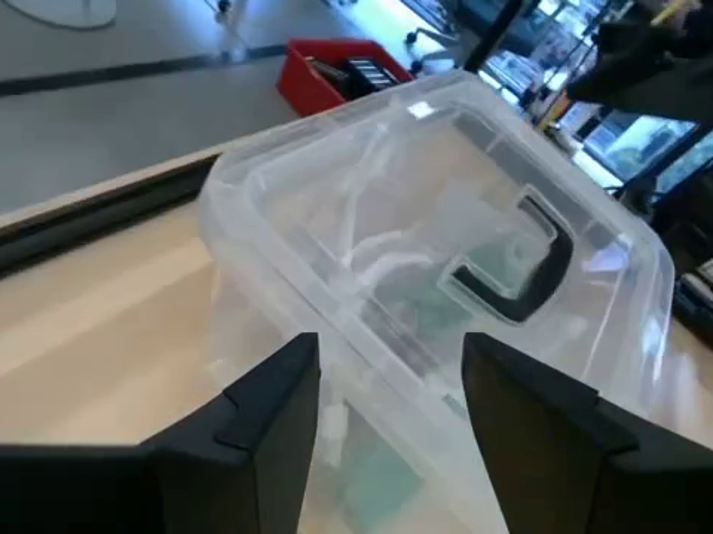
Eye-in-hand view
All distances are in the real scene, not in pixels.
[INFO] d(the spot at pixel [709, 123], the spot at pixel [9, 144]): 152.5 cm
[INFO] deeper object, the spot at pixel [55, 249] vs the spot at pixel [79, 123]: The spot at pixel [79, 123]
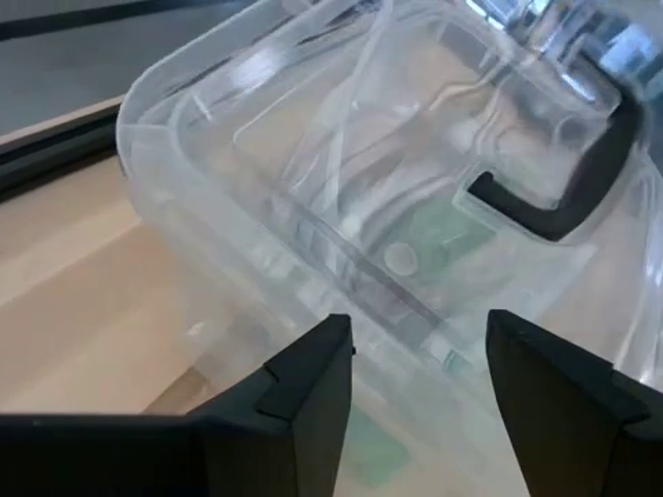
[INFO] d(the spot at pixel [147, 345], the spot at pixel [177, 275]): 4.7 cm
[INFO] deeper object, the spot at pixel [147, 345] vs the spot at pixel [127, 202]: The spot at pixel [127, 202]
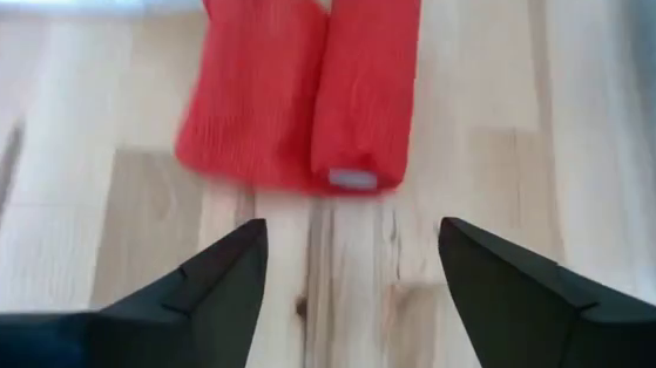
[INFO] d(the spot at pixel [164, 143], the spot at pixel [650, 133]): 26.0 cm
[INFO] deeper object, the spot at pixel [545, 252] vs the spot at pixel [76, 272]: The spot at pixel [545, 252]
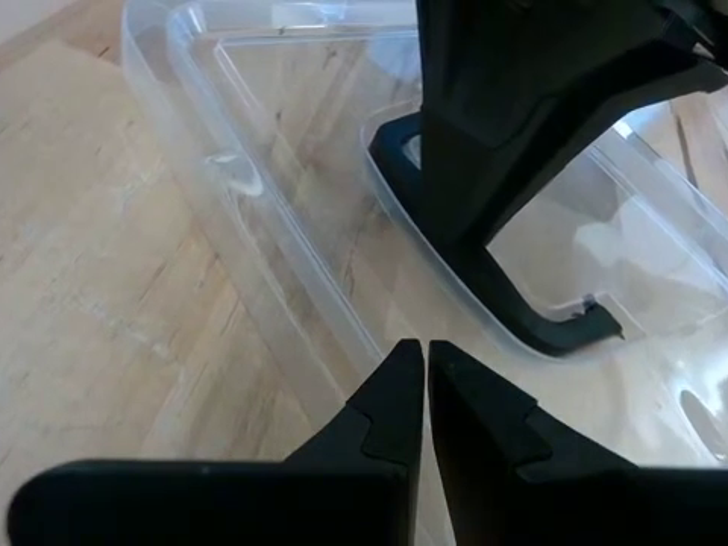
[INFO] d(the spot at pixel [604, 122], the spot at pixel [357, 258]): 7.7 cm
[INFO] deeper object, the spot at pixel [282, 75] vs the spot at pixel [563, 81]: The spot at pixel [282, 75]
